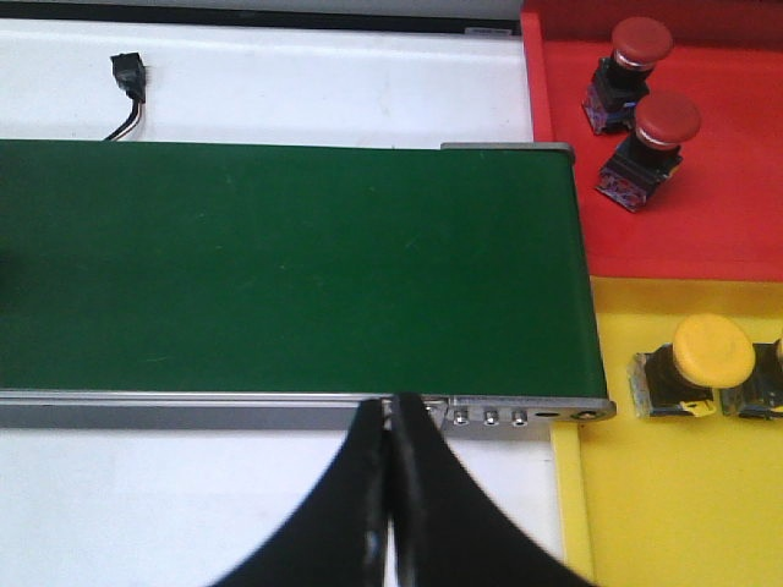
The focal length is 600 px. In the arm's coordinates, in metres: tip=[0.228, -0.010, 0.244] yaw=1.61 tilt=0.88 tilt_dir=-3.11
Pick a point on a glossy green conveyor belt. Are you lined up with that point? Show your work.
Glossy green conveyor belt: at (166, 265)
Spot straight below the gripper: (403, 558)
Offset right in the image ≈ -0.119 m
Offset up in the image ≈ 0.134 m
Image right, in the arm's axes = (cos(yaw), sin(yaw)) = (cos(1.61), sin(1.61)) = (-0.039, 0.999)
Image up, in the arm's axes = (-sin(yaw), cos(yaw)) = (-0.999, -0.039)
Move = offset right * image right + offset up * image up = -0.119 * (-0.039, 0.999) + 0.134 * (-0.999, -0.039) = (-0.129, -0.124) m
Goal = tip + move = (0.228, -0.010) + (-0.129, -0.124) = (0.099, -0.134) m
Distance to move = sqrt((-0.129)^2 + (-0.124)^2) = 0.179 m
Lined up (within 0.02 m)? 0.179 >= 0.02, so no
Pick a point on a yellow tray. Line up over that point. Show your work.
Yellow tray: at (669, 500)
Spot straight below the gripper: (403, 558)
Offset right in the image ≈ 0.145 m
Offset up in the image ≈ 0.026 m
Image right, in the arm's axes = (cos(yaw), sin(yaw)) = (cos(1.61), sin(1.61)) = (-0.039, 0.999)
Image up, in the arm's axes = (-sin(yaw), cos(yaw)) = (-0.999, -0.039)
Move = offset right * image right + offset up * image up = 0.145 * (-0.039, 0.999) + 0.026 * (-0.999, -0.039) = (-0.032, 0.144) m
Goal = tip + move = (0.228, -0.010) + (-0.032, 0.144) = (0.196, 0.134) m
Distance to move = sqrt((-0.032)^2 + 0.144^2) = 0.148 m
Already lined up (within 0.02 m)? 0.148 >= 0.02, so no
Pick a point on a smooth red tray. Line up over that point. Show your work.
Smooth red tray: at (711, 225)
Spot straight below the gripper: (403, 558)
Offset right in the image ≈ 0.213 m
Offset up in the image ≈ 0.200 m
Image right, in the arm's axes = (cos(yaw), sin(yaw)) = (cos(1.61), sin(1.61)) = (-0.039, 0.999)
Image up, in the arm's axes = (-sin(yaw), cos(yaw)) = (-0.999, -0.039)
Move = offset right * image right + offset up * image up = 0.213 * (-0.039, 0.999) + 0.200 * (-0.999, -0.039) = (-0.208, 0.205) m
Goal = tip + move = (0.228, -0.010) + (-0.208, 0.205) = (0.020, 0.195) m
Distance to move = sqrt((-0.208)^2 + 0.205^2) = 0.292 m
Already lined up (within 0.02 m)? 0.292 >= 0.02, so no
